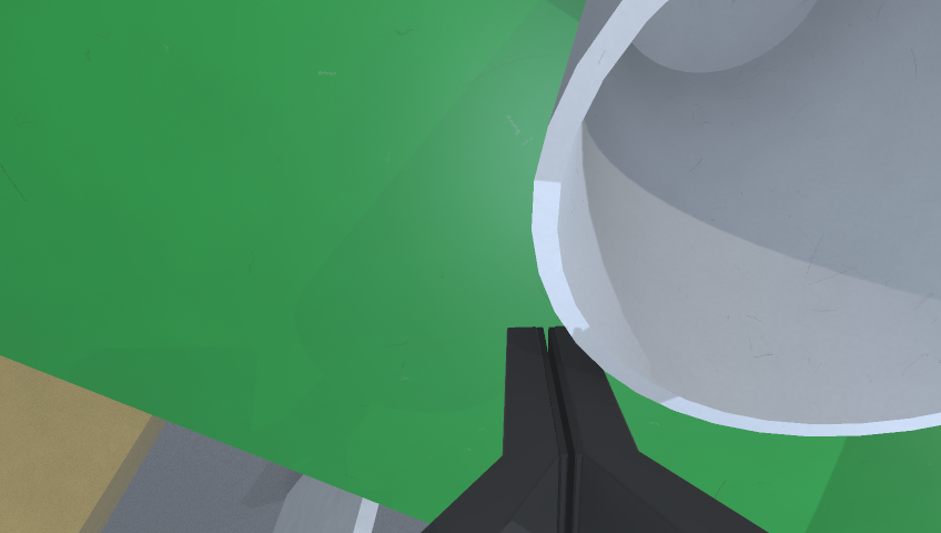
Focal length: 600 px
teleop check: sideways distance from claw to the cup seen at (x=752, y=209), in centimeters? 4.2 centimeters right
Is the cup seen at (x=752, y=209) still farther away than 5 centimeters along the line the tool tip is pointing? No
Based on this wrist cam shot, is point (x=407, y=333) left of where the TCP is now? Yes
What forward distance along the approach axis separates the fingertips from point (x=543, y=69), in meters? 0.082 meters
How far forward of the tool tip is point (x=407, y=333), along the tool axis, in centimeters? 11.5 centimeters
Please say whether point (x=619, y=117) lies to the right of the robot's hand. Yes
